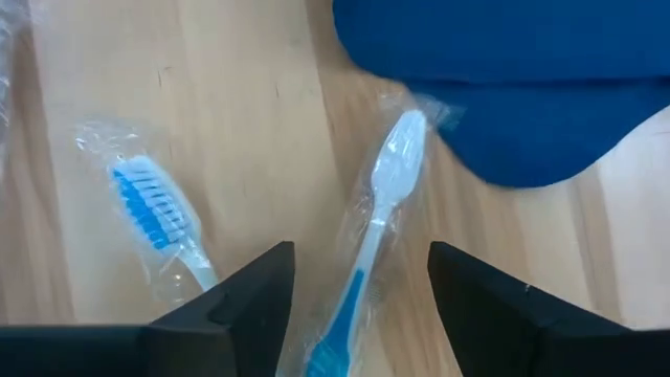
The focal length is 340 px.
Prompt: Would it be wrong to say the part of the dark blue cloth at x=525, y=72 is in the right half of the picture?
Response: no

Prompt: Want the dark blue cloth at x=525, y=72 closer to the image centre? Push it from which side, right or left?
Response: right

